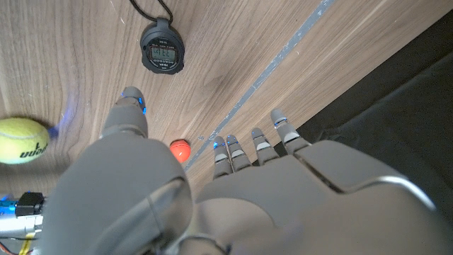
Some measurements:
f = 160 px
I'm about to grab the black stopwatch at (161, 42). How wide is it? Approximately 5.7 centimetres
